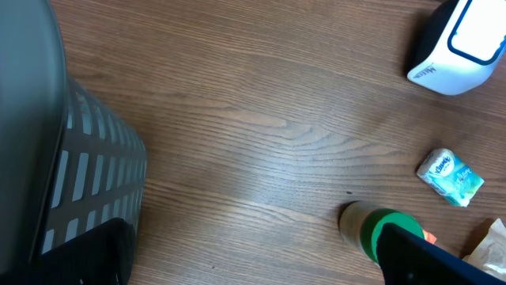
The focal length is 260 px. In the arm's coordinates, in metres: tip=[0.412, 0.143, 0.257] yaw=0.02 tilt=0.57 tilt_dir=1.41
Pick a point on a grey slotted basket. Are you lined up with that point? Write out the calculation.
Grey slotted basket: pixel (103, 162)
Where the gripper would land: (230, 186)
Error right in the image: about -0.094 m
Error up in the image: about 0.027 m
Image right, in the arm's axes = (cos(yaw), sin(yaw)) = (cos(0.02), sin(0.02)) = (1.000, 0.020)
Image up, in the arm's axes = (-sin(yaw), cos(yaw)) = (-0.020, 1.000)
Move = error right * image right + error up * image up = -0.094 * (1.000, 0.020) + 0.027 * (-0.020, 1.000) = (-0.095, 0.025) m
Target = tip + move = (0.412, 0.143) + (-0.095, 0.025) = (0.317, 0.168) m
Distance to move = sqrt((-0.095)^2 + 0.025^2) = 0.098 m
Lined up (within 0.02 m)? 0.098 >= 0.02, so no
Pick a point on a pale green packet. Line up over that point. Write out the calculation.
Pale green packet: pixel (443, 171)
Where the gripper would land: (230, 186)
Error right in the image: about 0.302 m
Error up in the image: about 0.023 m
Image right, in the arm's axes = (cos(yaw), sin(yaw)) = (cos(0.02), sin(0.02)) = (1.000, 0.020)
Image up, in the arm's axes = (-sin(yaw), cos(yaw)) = (-0.020, 1.000)
Move = error right * image right + error up * image up = 0.302 * (1.000, 0.020) + 0.023 * (-0.020, 1.000) = (0.302, 0.029) m
Target = tip + move = (0.412, 0.143) + (0.302, 0.029) = (0.714, 0.172) m
Distance to move = sqrt(0.302^2 + 0.029^2) = 0.303 m
Lined up to begin with (within 0.02 m)? 0.303 >= 0.02, so no
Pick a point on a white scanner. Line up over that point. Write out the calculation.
White scanner: pixel (462, 42)
Where the gripper would land: (230, 186)
Error right in the image: about 0.298 m
Error up in the image: about 0.192 m
Image right, in the arm's axes = (cos(yaw), sin(yaw)) = (cos(0.02), sin(0.02)) = (1.000, 0.020)
Image up, in the arm's axes = (-sin(yaw), cos(yaw)) = (-0.020, 1.000)
Move = error right * image right + error up * image up = 0.298 * (1.000, 0.020) + 0.192 * (-0.020, 1.000) = (0.294, 0.198) m
Target = tip + move = (0.412, 0.143) + (0.294, 0.198) = (0.706, 0.341) m
Distance to move = sqrt(0.294^2 + 0.198^2) = 0.354 m
Lined up to begin with (within 0.02 m)? 0.354 >= 0.02, so no
